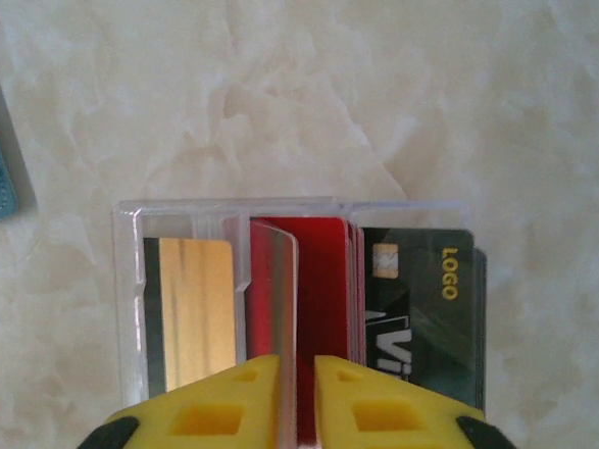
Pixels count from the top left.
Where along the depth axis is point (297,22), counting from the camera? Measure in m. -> 0.172 m
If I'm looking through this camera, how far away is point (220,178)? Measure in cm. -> 17.0 cm
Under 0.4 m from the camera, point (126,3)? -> Yes
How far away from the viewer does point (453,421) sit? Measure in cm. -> 6.3 cm
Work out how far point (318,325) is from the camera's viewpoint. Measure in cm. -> 12.1 cm
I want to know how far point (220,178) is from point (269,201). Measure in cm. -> 2.3 cm
